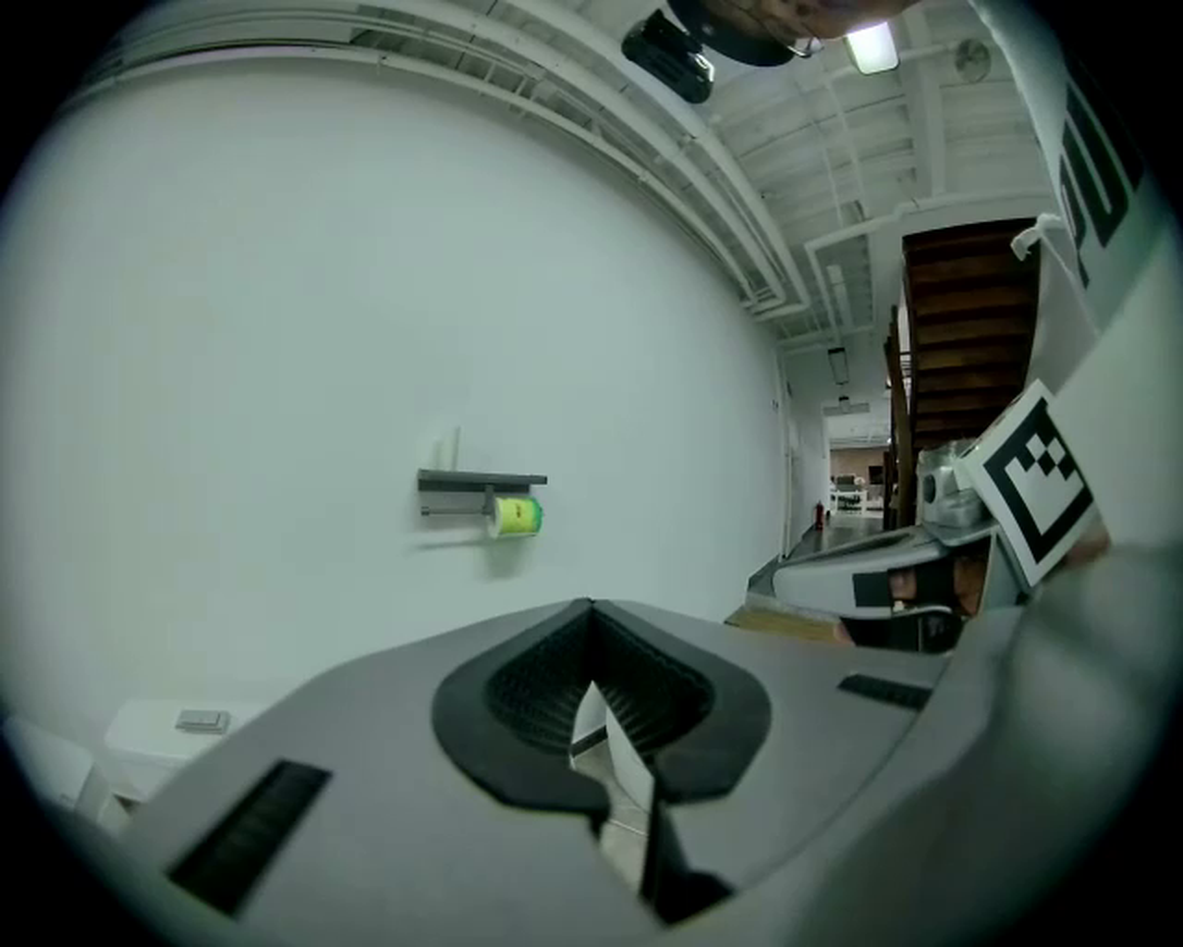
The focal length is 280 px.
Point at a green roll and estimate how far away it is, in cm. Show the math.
Pixel: (518, 518)
Endpoints: (494, 516), (542, 516)
Span in the image = 542 − 494 = 48 px
Physical span ≈ 11.0 cm
Depth = focal length × physical span ÷ span in the image = 280 × 11.0 ÷ 48 = 64.2 cm
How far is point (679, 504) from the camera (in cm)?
118.5
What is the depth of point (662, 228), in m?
1.228
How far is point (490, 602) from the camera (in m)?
0.666
